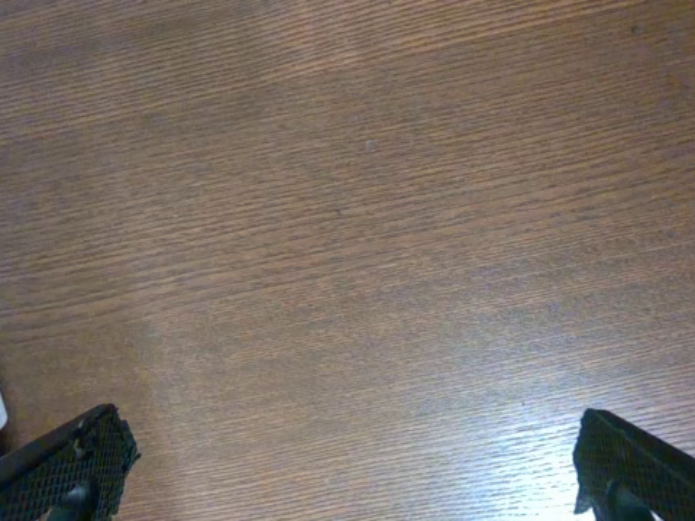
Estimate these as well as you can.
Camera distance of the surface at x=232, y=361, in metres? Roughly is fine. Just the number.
0.26

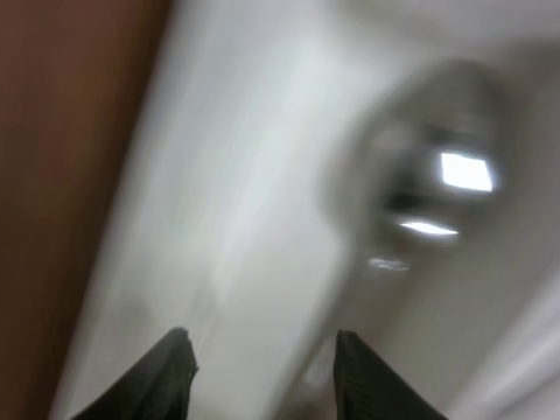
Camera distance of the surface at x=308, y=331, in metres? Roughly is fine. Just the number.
0.17

